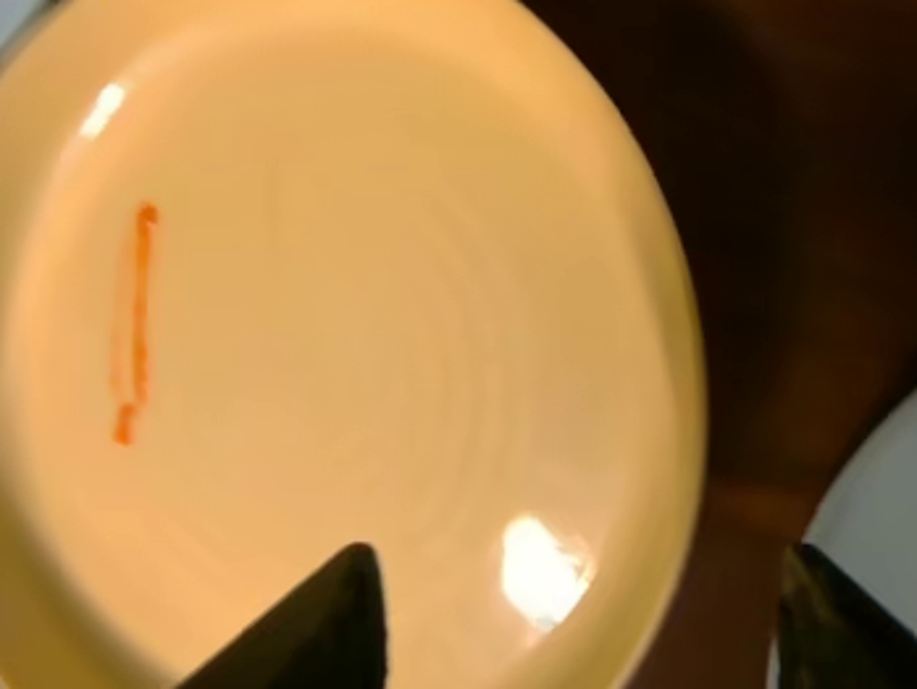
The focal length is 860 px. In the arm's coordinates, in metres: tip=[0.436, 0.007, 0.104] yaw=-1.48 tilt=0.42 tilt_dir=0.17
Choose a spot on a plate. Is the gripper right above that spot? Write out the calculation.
Plate: at (300, 306)
Going straight down, the gripper lands at: (584, 474)
Offset right in the image ≈ -0.064 m
Offset up in the image ≈ 0.034 m
Image right, in the arm's axes = (cos(yaw), sin(yaw)) = (cos(-1.48), sin(-1.48)) = (0.091, -0.996)
Image up, in the arm's axes = (-sin(yaw), cos(yaw)) = (0.996, 0.091)
Move = offset right × image right + offset up × image up = -0.064 × (0.091, -0.996) + 0.034 × (0.996, 0.091) = (0.028, 0.067) m
Goal = tip + move = (0.436, 0.007) + (0.028, 0.067) = (0.464, 0.074) m
Distance to move = √(0.028² + 0.067²) = 0.073 m
Lined up (within 0.02 m)? 0.073 ≥ 0.02, so no
